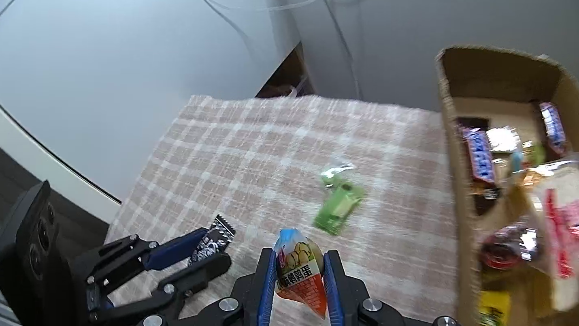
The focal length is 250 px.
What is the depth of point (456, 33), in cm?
37.8
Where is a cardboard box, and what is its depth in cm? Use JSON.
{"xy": [494, 84], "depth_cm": 17.7}
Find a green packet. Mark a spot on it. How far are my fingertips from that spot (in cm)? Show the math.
Where the fingertips would meet: pixel (298, 262), depth ~ 12.9 cm
Green packet: pixel (348, 194), depth ~ 19.9 cm
Forward = object depth - fingertip depth = 19.9 - 12.9 = 7.0 cm
Right of the fingertips ~ 4.0 cm
Down from the fingertips ~ -3.6 cm
Total distance = sqrt(forward**2 + right**2 + down**2) = sqrt(7.0**2 + 4.0**2 + (-3.6)**2) = 8.8 cm
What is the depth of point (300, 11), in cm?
52.5
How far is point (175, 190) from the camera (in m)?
0.283
